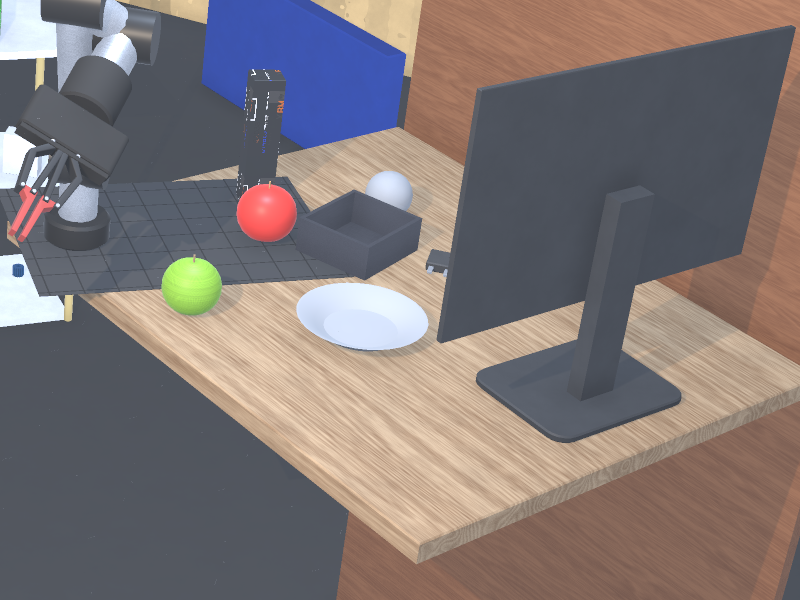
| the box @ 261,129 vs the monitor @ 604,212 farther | The box. |
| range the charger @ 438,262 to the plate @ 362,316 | 0.2 meters. |
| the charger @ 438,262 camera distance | 2.7 meters. |
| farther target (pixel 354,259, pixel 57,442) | Pixel 57,442. |
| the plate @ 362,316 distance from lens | 2.5 meters. |
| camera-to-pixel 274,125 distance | 2.7 meters. |
